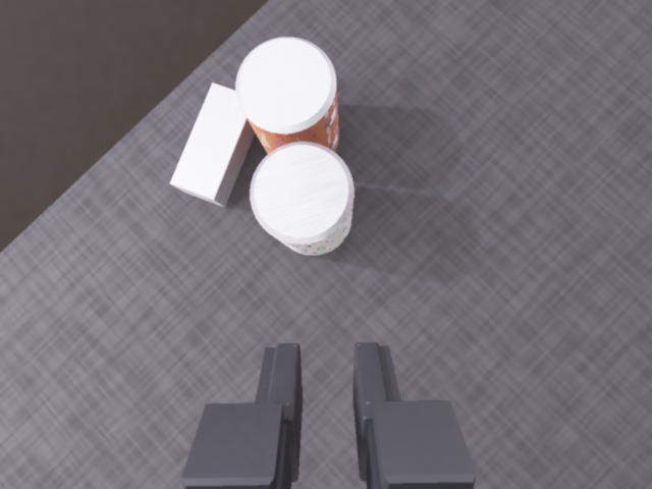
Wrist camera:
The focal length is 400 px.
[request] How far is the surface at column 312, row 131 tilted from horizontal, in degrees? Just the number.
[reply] 90
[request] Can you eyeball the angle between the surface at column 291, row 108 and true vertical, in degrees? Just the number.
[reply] 90
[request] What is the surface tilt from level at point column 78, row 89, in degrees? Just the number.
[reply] 90
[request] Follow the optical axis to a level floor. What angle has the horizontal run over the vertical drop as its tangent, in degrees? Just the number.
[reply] 7
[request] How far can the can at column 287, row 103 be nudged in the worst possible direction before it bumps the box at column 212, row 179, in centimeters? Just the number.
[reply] 0.9
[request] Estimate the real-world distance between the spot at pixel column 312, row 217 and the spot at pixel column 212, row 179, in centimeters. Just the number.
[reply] 13.2
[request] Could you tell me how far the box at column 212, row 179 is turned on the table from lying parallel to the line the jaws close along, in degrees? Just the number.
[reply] 68
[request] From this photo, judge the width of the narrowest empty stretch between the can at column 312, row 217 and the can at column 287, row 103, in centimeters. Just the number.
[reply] 0.7
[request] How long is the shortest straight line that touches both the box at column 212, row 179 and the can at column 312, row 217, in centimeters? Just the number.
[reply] 4.9
